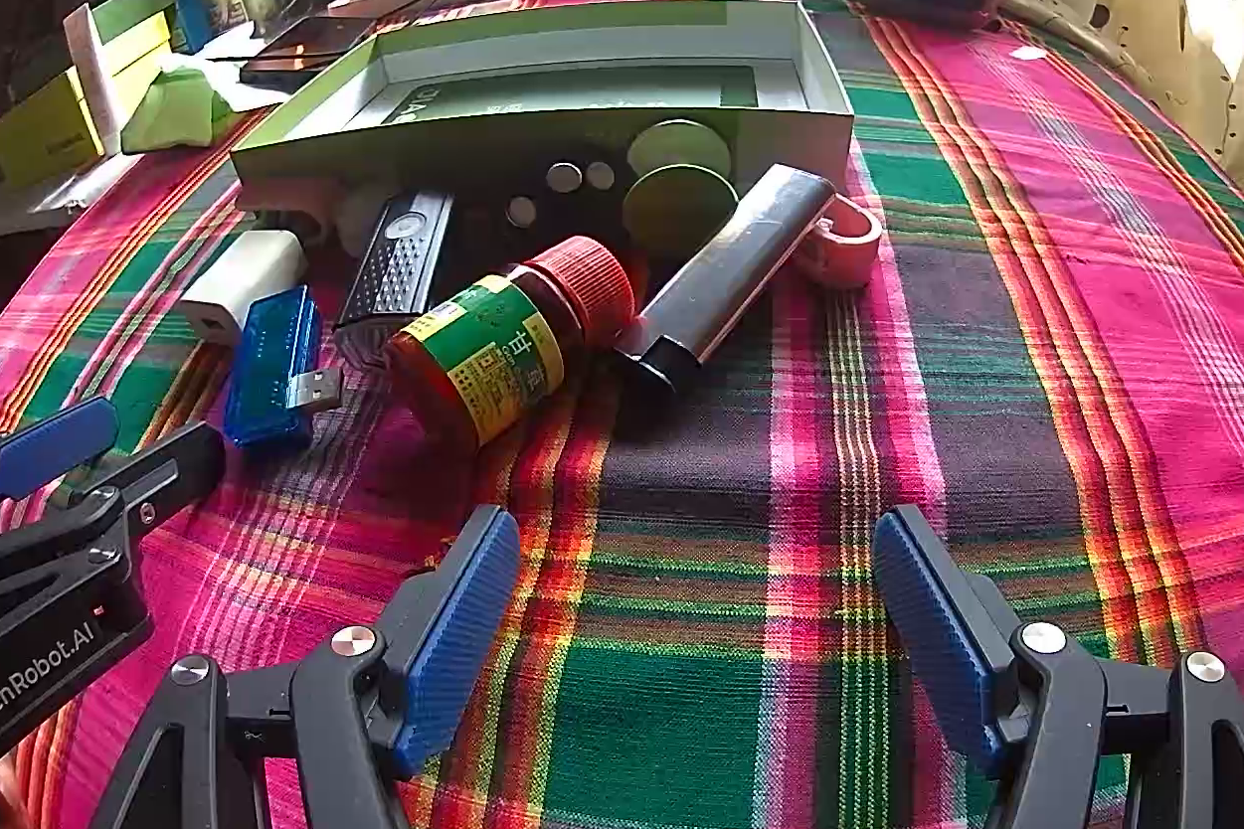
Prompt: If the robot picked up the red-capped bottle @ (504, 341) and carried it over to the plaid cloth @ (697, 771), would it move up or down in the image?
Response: down

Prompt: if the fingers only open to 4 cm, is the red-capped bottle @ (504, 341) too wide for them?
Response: nope

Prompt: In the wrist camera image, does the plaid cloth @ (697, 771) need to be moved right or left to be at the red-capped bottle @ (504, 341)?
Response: left

